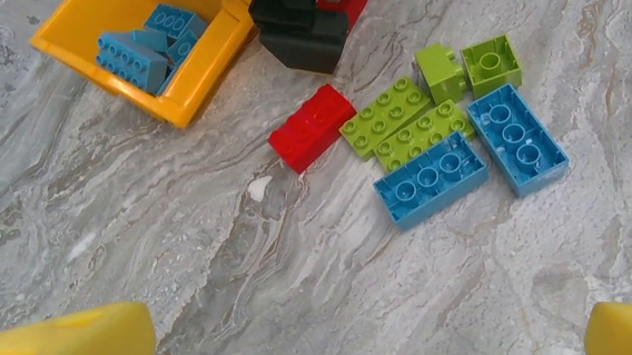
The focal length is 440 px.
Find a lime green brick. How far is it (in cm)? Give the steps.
Location: (491, 61)
Opposite edges: (469, 74), (516, 59)
Apparent size = √((516 − 469)² + (74 − 59)²) = 49 px
Real size ≈ 3.2 cm
Depth = focal length × real size ÷ apparent size = 440 × 3.2 ÷ 49 = 28.7 cm
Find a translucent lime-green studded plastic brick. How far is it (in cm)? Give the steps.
Location: (404, 101)
Opposite edges: (352, 145), (419, 89)
Apparent size = √((419 − 352)² + (145 − 89)²) = 87 px
Real size ≈ 6.2 cm
Depth = focal length × real size ÷ apparent size = 440 × 6.2 ÷ 87 = 31.4 cm
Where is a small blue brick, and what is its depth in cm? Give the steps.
Location: (525, 151)
Opposite edges: (489, 93), (547, 184)
Apparent size = √((547 − 489)² + (184 − 93)²) = 108 px
Real size ≈ 6.7 cm
Depth = focal length × real size ÷ apparent size = 440 × 6.7 ÷ 108 = 27.3 cm
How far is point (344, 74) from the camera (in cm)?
35.4
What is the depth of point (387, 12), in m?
0.36
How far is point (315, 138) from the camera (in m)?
0.32
